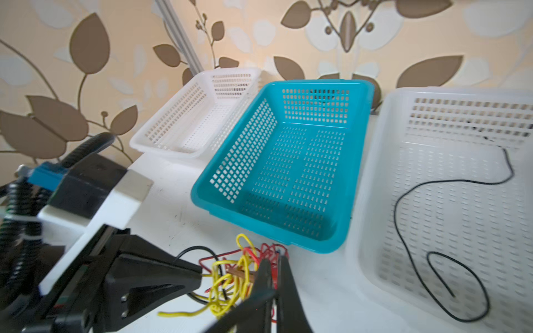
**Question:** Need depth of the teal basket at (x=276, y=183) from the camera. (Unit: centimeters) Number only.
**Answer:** 42.0

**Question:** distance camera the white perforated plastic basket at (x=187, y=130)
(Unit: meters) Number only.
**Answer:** 0.620

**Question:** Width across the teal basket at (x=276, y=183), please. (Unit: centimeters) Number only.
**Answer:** 25.6

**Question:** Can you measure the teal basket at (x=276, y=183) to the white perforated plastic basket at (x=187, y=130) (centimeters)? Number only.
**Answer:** 38.2

